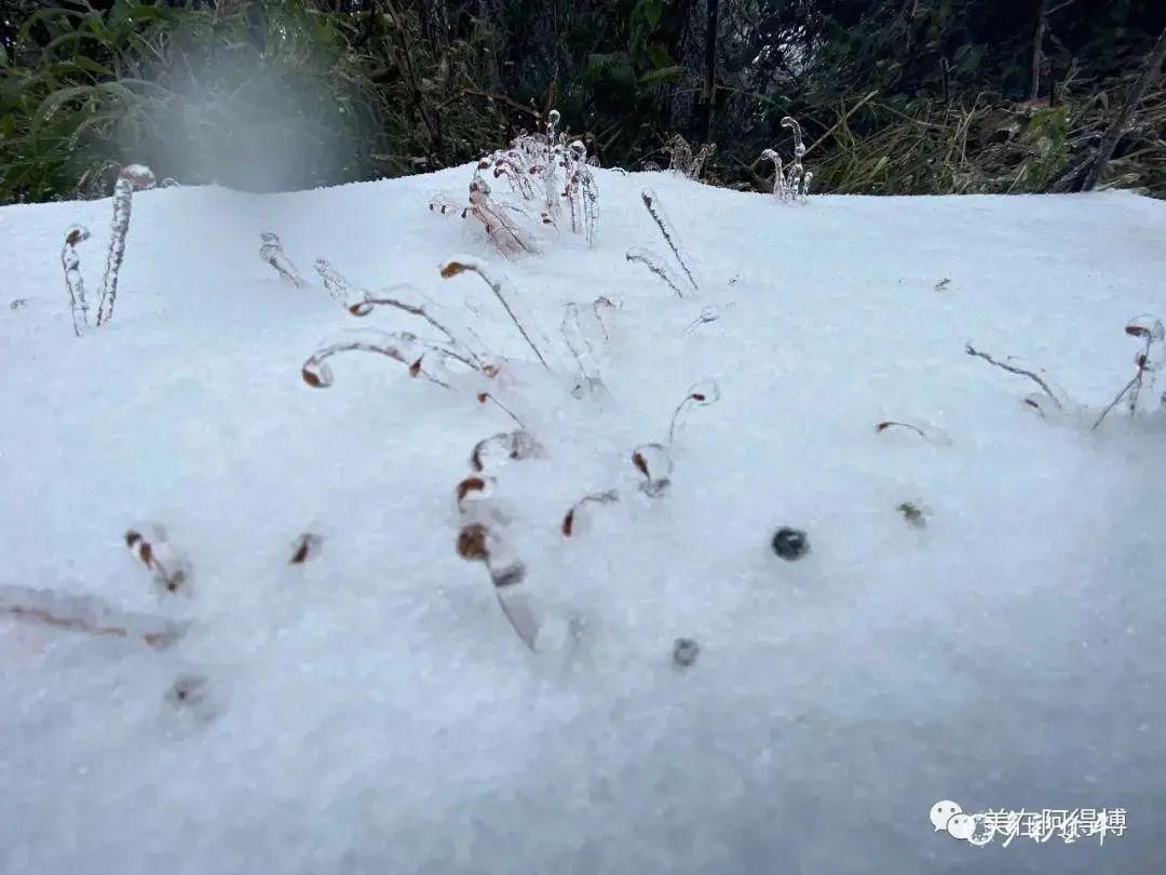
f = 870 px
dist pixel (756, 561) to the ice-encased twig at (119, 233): 0.195 meters
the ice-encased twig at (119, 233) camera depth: 0.241 meters
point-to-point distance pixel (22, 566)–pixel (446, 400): 0.092 meters
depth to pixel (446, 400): 0.208 meters
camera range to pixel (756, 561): 0.170 meters
